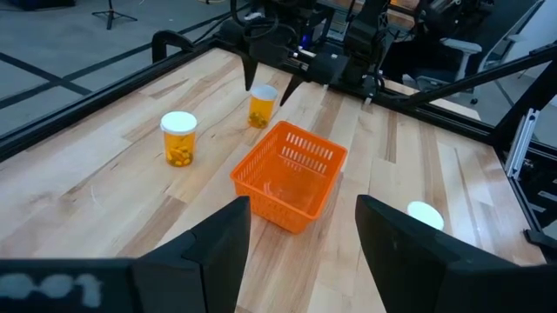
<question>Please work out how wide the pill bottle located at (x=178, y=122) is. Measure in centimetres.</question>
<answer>3.8 cm</answer>
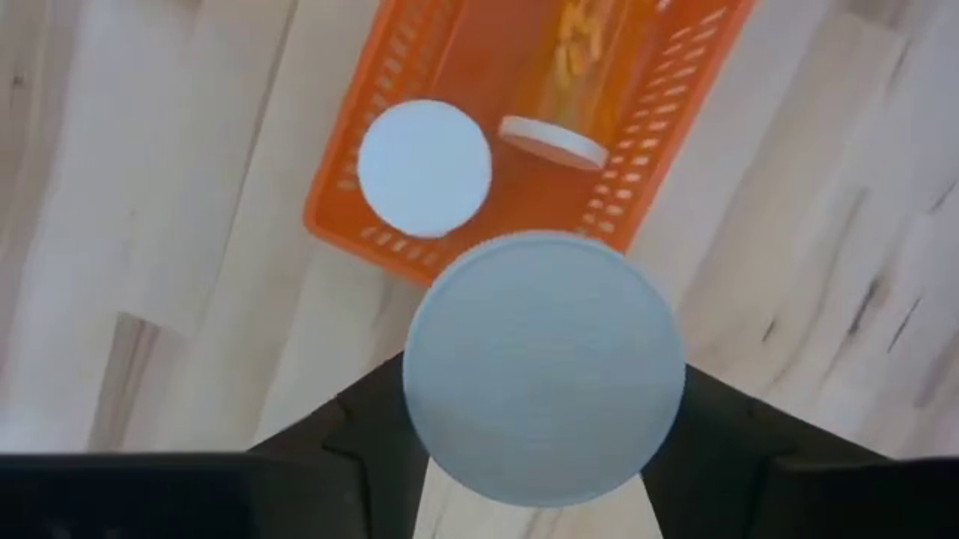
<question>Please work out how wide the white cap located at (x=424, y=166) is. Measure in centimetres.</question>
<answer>4.5 cm</answer>
